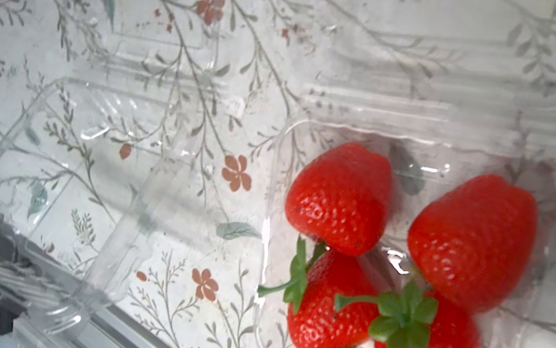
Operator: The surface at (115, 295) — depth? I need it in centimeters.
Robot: Close to 24.8 cm.
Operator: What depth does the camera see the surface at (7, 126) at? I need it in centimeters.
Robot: Around 28.8 cm.
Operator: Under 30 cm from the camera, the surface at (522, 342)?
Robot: Yep.
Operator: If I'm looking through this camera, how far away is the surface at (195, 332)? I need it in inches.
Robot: Roughly 8.5 in from the viewpoint.
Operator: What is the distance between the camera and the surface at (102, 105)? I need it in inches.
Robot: The surface at (102, 105) sits about 9.4 in away.
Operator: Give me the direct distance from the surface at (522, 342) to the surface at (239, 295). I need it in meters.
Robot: Roughly 0.135 m in a straight line.
